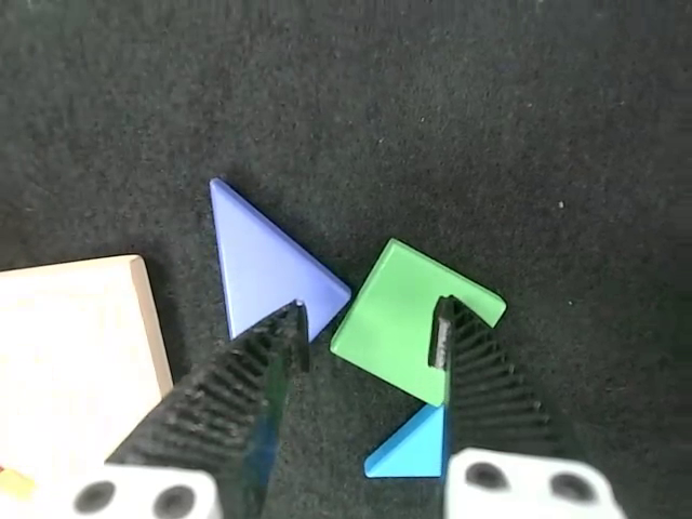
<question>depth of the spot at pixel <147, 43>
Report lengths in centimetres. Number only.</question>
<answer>12.5</answer>
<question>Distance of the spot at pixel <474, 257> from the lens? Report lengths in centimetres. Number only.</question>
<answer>13.6</answer>
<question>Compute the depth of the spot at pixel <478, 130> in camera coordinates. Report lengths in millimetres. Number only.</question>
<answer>128</answer>
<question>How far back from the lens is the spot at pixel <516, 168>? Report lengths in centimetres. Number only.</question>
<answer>13.0</answer>
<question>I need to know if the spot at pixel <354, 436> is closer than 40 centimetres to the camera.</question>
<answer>Yes.</answer>
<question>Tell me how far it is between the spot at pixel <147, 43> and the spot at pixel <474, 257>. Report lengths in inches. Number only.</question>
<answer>4.0</answer>
